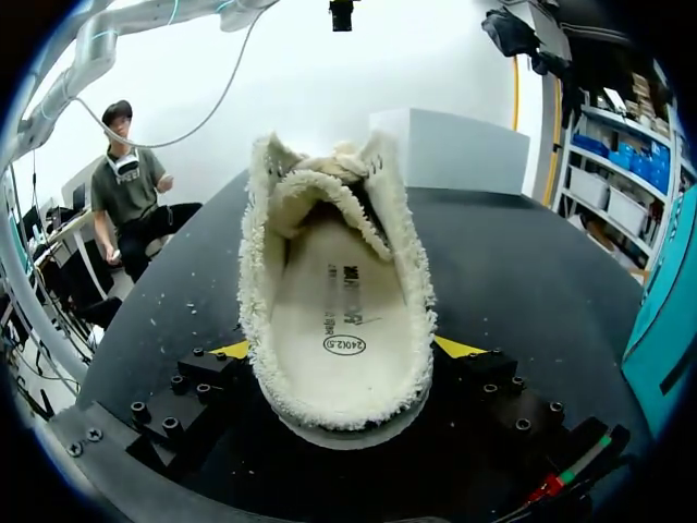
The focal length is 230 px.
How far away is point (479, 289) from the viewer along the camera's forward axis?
159 mm

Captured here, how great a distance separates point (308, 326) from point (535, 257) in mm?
243

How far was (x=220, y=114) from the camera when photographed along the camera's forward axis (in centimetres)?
111.5

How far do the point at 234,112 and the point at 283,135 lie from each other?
1.274 ft

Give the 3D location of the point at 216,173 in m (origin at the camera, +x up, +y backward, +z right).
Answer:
(0.593, -1.327, -0.934)

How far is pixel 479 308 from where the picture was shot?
141 mm

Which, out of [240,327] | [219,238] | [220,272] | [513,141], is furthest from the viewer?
[513,141]

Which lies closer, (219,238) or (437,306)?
(437,306)

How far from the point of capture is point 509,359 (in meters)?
0.06

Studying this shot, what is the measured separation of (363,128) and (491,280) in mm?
1474

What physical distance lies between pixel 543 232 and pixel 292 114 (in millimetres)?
1473

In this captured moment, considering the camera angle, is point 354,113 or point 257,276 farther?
point 354,113

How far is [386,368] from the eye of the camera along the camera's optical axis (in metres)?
0.08

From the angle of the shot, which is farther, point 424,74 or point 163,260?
point 424,74

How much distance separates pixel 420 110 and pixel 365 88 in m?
1.24

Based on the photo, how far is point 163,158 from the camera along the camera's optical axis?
3.761ft

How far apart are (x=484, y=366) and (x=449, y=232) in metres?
0.20

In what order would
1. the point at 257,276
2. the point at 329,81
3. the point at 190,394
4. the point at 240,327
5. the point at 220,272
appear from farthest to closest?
the point at 329,81, the point at 220,272, the point at 240,327, the point at 257,276, the point at 190,394

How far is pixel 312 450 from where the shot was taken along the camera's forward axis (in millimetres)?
67

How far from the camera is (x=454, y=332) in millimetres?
126

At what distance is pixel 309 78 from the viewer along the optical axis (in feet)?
3.64

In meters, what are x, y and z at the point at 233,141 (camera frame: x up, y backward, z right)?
(0.781, -1.237, -0.773)

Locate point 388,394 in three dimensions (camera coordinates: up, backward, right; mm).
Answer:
(-45, -66, 13)
